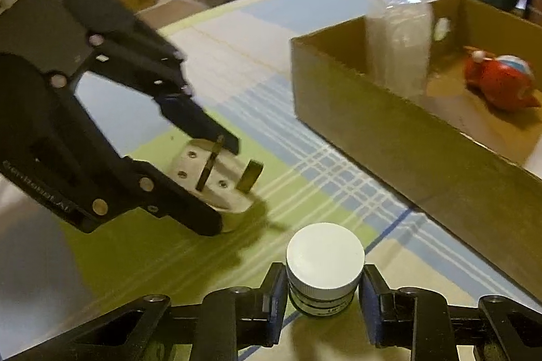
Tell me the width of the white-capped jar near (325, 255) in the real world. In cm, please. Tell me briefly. Just about 2.5 cm.
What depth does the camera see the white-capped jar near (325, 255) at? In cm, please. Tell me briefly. Roughly 13.0 cm.
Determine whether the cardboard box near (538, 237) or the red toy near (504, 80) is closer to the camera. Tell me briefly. The cardboard box, it seems.
